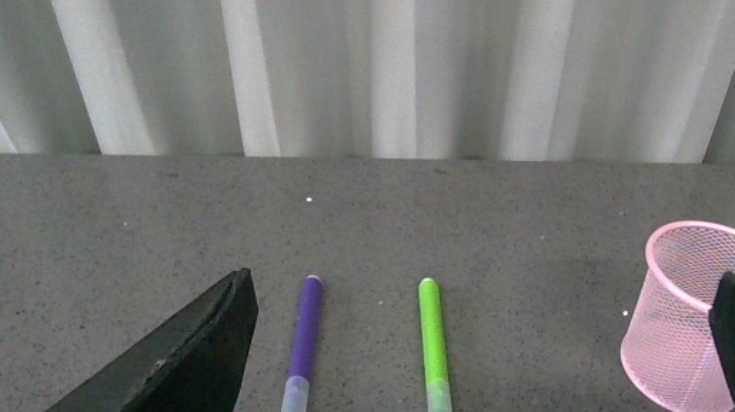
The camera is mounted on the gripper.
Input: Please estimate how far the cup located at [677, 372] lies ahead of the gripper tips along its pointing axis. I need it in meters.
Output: 0.171
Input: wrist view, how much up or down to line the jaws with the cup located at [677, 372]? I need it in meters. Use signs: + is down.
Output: 0.219
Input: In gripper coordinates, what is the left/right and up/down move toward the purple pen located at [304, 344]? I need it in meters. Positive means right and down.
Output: (-0.096, 0.236)
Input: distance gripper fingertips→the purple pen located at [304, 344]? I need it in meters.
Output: 0.331
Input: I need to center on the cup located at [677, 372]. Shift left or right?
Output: right
